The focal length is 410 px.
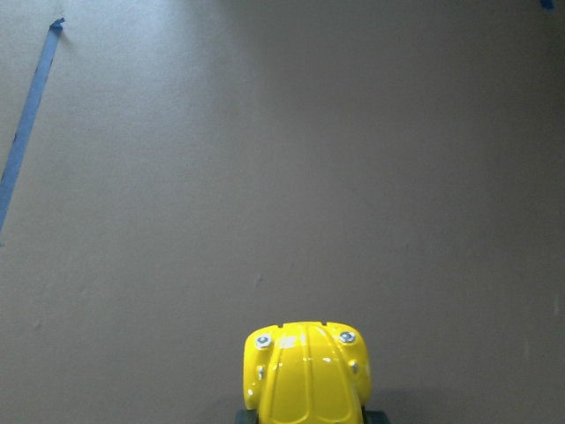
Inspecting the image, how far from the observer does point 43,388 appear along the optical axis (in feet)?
0.707

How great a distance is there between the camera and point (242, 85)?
0.979 feet

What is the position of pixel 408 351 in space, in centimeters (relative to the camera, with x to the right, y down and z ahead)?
(6.9, 7.5, 22.6)

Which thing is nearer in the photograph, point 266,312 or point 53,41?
point 266,312

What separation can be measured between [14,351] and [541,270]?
305 mm

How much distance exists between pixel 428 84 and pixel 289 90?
10.3cm

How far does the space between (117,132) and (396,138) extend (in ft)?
0.628

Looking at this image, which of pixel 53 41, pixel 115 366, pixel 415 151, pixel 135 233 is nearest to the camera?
pixel 115 366

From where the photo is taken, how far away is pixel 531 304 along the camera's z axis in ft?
0.779

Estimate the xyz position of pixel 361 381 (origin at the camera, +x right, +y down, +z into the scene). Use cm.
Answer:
(2.9, 6.1, 15.1)

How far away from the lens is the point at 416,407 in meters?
0.214

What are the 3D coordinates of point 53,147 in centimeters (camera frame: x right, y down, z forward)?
(-15.4, -4.5, 27.6)

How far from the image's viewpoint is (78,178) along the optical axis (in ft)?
0.874

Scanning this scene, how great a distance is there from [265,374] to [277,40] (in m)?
0.254

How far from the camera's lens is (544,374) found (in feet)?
0.728

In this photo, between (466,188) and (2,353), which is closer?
(2,353)

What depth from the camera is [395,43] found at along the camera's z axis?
1.040ft

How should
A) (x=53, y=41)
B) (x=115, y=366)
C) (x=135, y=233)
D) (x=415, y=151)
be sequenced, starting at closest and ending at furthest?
1. (x=115, y=366)
2. (x=135, y=233)
3. (x=415, y=151)
4. (x=53, y=41)

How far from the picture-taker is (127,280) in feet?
0.786

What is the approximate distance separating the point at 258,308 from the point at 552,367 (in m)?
0.165

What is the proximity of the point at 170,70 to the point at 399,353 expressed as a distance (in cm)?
24.7

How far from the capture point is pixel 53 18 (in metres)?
0.324
